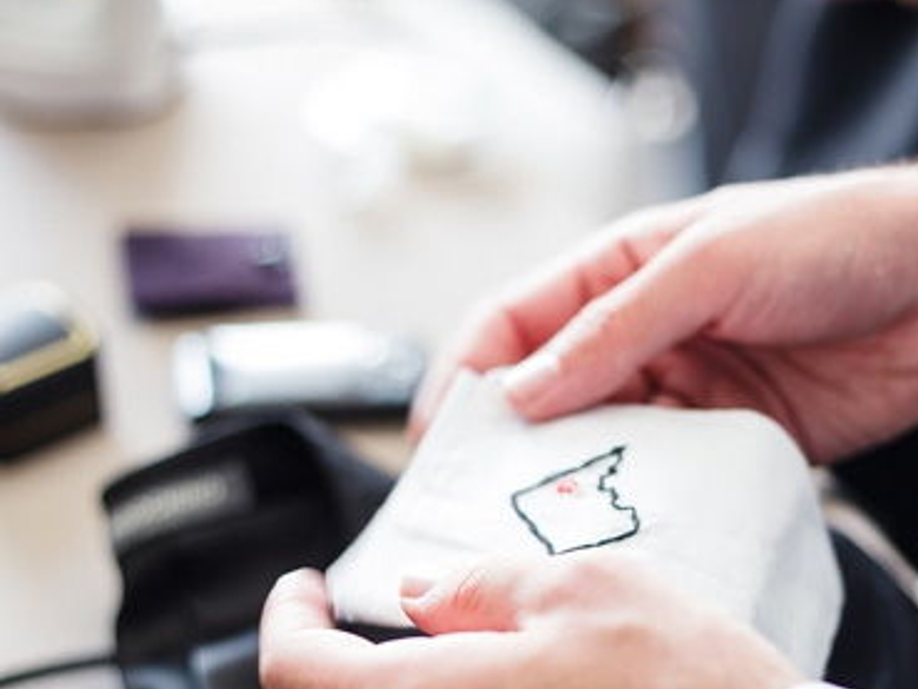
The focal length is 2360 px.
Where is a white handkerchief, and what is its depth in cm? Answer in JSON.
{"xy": [613, 508], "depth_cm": 73.0}
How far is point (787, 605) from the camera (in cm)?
73.3
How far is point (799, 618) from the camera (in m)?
0.739
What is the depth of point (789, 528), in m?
0.737
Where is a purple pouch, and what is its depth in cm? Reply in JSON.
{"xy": [207, 269], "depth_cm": 95.3}
